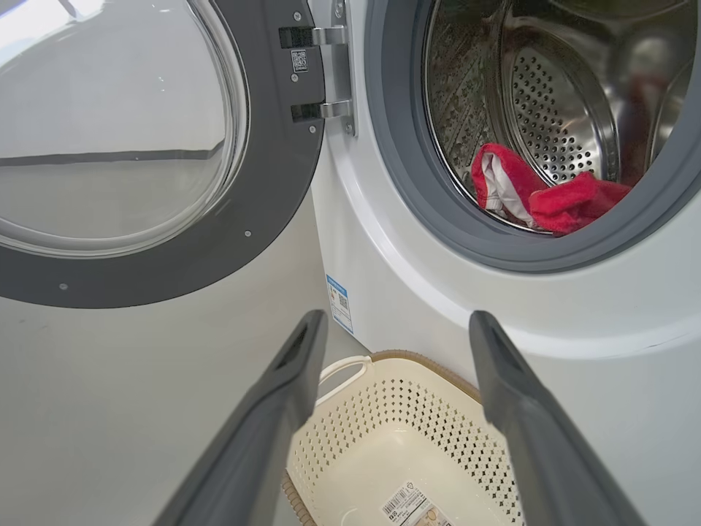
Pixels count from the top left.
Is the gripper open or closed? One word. Open
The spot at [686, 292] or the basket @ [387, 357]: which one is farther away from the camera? the basket @ [387, 357]
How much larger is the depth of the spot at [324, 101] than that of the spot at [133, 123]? 6.9 centimetres
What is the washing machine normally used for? It is used for washing clothes and other fabrics.
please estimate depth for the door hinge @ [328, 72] 45.4 centimetres
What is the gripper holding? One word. Nothing
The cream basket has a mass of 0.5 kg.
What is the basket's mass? 0.5 kg
